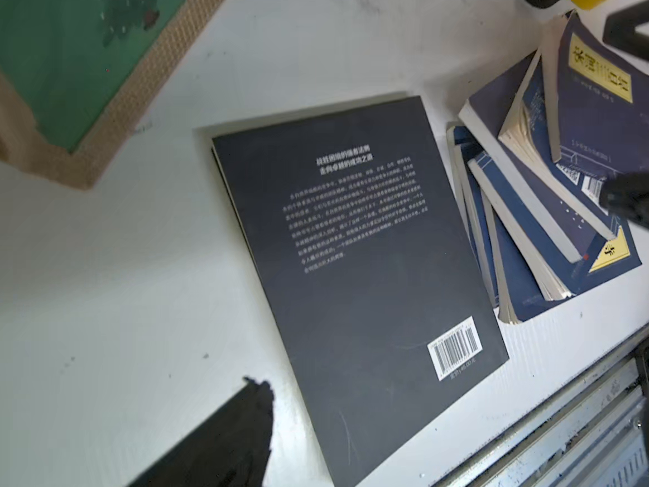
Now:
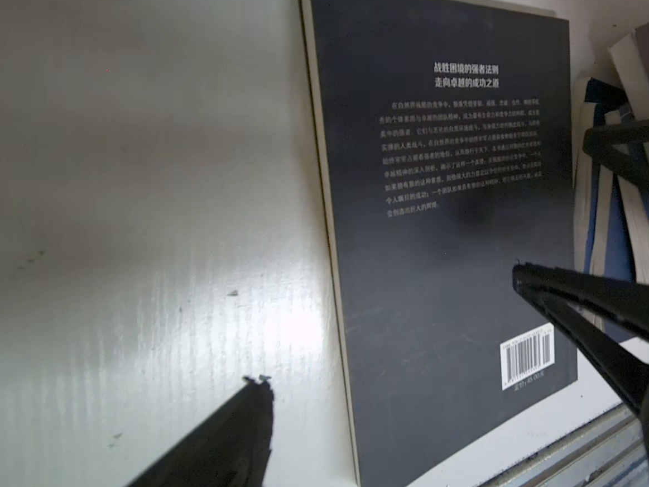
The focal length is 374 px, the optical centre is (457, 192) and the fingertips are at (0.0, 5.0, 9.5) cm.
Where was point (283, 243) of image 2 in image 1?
[235, 312]
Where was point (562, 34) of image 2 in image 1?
[417, 106]
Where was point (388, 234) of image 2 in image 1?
[309, 285]
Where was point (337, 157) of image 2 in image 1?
[256, 244]
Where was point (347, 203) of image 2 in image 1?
[270, 271]
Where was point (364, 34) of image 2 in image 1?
[259, 159]
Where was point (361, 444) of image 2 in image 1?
[325, 450]
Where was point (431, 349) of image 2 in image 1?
[367, 362]
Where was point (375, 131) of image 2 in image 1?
[282, 217]
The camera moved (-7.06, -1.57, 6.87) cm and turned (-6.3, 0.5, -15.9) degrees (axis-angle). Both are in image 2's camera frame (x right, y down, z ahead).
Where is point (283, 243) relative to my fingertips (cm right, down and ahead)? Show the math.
In image 1: (235, 312)
Lens distortion: small
With the camera's turn undone = (235, 312) rotated by (6.3, -0.5, 15.9) degrees = (217, 205)
Parallax in x = 217 - 283 = -66 px
Pixels from centre = 217 - 457 = -240 px
Depth = (focal length * move right - pixels from centre * move ahead) / parallax = (374 * (-7.06) - (-240) * 6.87) / (-66) = (-2640.44 - (-1648.8)) / (-66) = -991.64 / (-66) = 15.0 cm
Right of the camera = (x - centre x) * depth / focal length = (283 - 457) * 15.0 / 374 = -7.0 cm
Down from the camera = (y - centre y) * depth / focal length = (243 - 192) * 15.0 / 374 = 2.0 cm
Offset = (right, down, depth) - fingertips = (-7.0, 2.0, 15.0) - (0.0, 5.0, 9.5) = (-7.0, -3.0, 5.5) cm
Would closing now pinch that exact spot? no
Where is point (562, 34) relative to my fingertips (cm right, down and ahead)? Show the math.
In image 1: (417, 106)
Lens distortion: small
With the camera's turn undone = (417, 106) rotated by (6.3, -0.5, 15.9) degrees = (444, 53)
Parallax in x = 444 - 562 = -118 px
Pixels from centre = 444 - 457 = -13 px
Depth = (focal length * move right - pixels from centre * move ahead) / parallax = (374 * (-7.06) - (-13) * 6.87) / (-118) = (-2640.44 - (-89.31)) / (-118) = -2551.13 / (-118) = 21.6 cm
Right of the camera: about 6.1 cm
Down from the camera: about -8.5 cm
Offset = (right, down, depth) - fingertips = (6.1, -8.5, 21.6) - (0.0, 5.0, 9.5) = (6.1, -13.5, 12.1) cm
Would closing now pinch that exact spot? no
